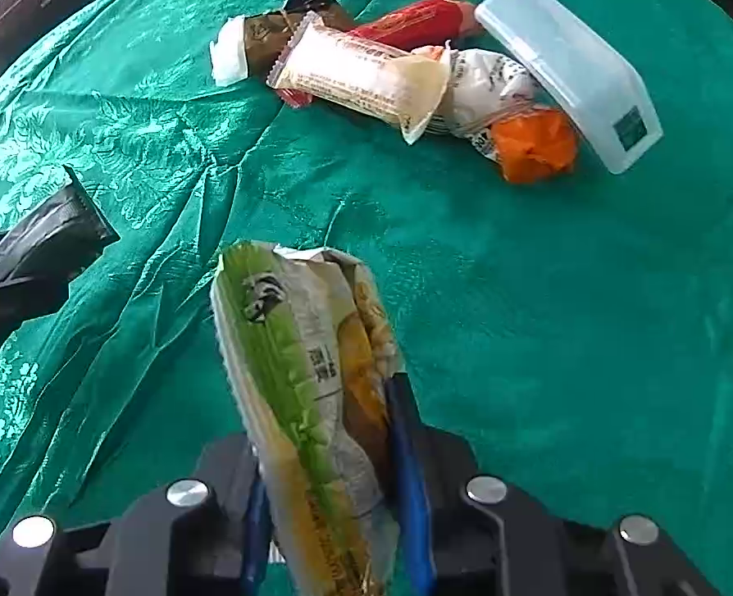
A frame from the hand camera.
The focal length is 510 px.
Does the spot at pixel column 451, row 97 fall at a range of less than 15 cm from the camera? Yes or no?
No.

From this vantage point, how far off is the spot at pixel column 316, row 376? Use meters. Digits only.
0.099

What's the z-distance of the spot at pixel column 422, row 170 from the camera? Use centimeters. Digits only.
21.9

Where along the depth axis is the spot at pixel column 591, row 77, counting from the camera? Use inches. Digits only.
6.7

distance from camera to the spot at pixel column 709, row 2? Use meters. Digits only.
0.274

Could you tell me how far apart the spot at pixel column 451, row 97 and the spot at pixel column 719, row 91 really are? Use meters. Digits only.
0.181

